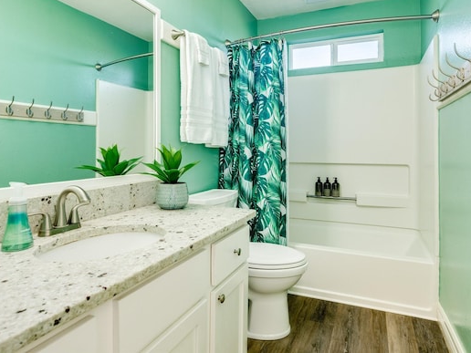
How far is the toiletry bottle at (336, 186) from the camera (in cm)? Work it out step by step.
Endpoints: (335, 177), (335, 197)
Real size ≈ 19.5 cm
Apparent size = 197 - 177 = 20 px
Focal length ≈ 300 px
Depth = focal length × real size / apparent size = 300 × 19.5 / 20 = 292.5 cm
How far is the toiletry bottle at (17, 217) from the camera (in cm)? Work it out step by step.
Endpoints: (24, 183), (14, 252)
Real size ≈ 19.5 cm
Apparent size = √((24 - 14)² + (252 - 183)²) = 70 px
Depth = focal length × real size / apparent size = 300 × 19.5 / 70 = 83.6 cm
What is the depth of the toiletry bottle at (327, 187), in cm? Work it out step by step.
Endpoints: (327, 177), (326, 196)
Real size ≈ 19.1 cm
Apparent size = √((327 - 326)² + (196 - 177)²) = 19 px
Depth = focal length × real size / apparent size = 300 × 19.1 / 19 = 301.6 cm
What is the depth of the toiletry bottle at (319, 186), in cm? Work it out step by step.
Endpoints: (318, 176), (318, 196)
Real size ≈ 19.5 cm
Apparent size = 196 - 176 = 20 px
Depth = focal length × real size / apparent size = 300 × 19.5 / 20 = 292.5 cm
